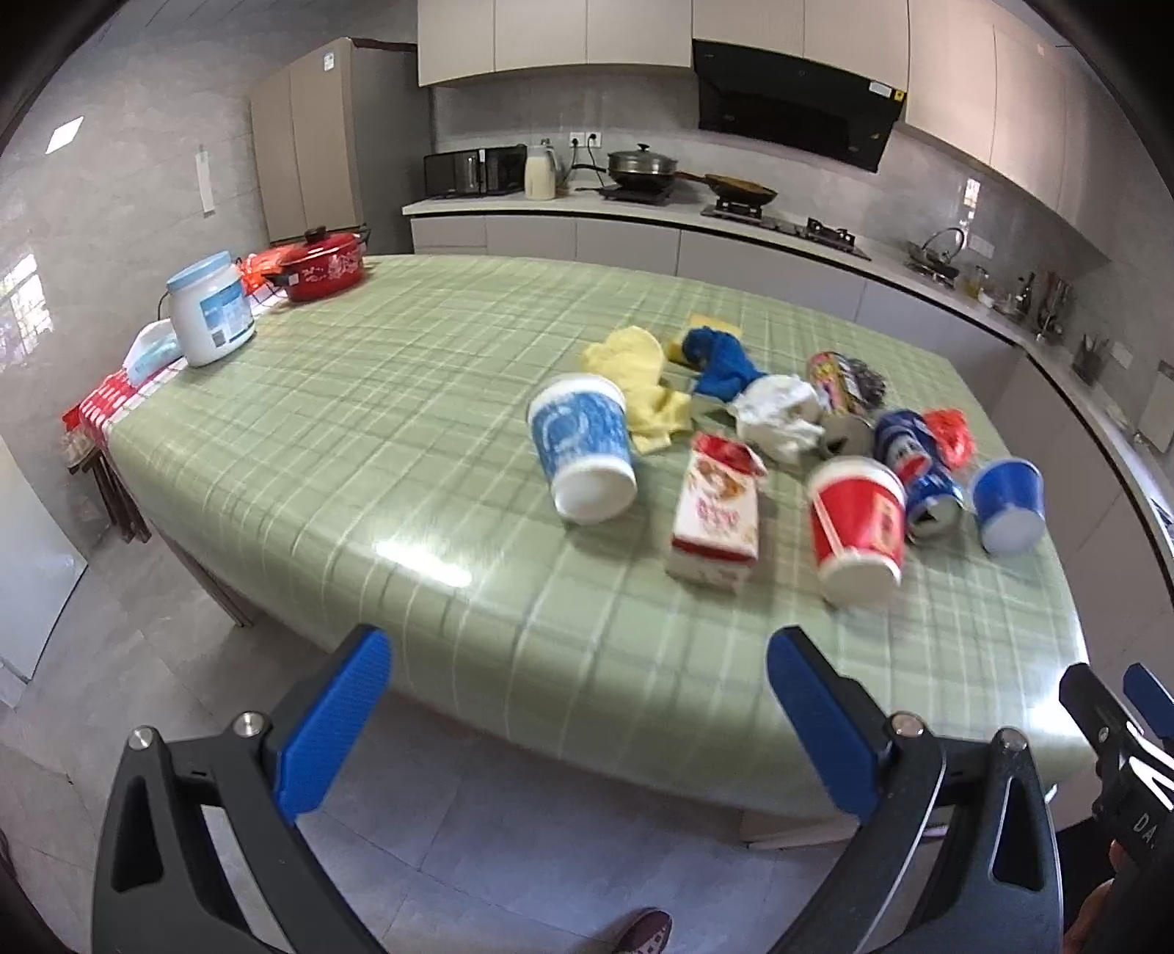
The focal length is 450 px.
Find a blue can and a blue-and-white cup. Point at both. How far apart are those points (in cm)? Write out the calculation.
Blue can: pixel (907, 445), depth ~ 27.5 cm
Blue-and-white cup: pixel (577, 422), depth ~ 27.4 cm
Offset in the image plane ~ 25.7 cm
Depth offset = 27.5 - 27.4 = 0.1 cm
Total distance = sqrt(offset in the image plane**2 + depth offset**2) = sqrt(25.7**2 + 0.1**2) = 25.7 cm
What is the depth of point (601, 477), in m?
0.26
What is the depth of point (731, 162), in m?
1.57
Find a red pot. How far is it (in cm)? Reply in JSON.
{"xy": [320, 266], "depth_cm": 61.3}
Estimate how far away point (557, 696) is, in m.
0.23
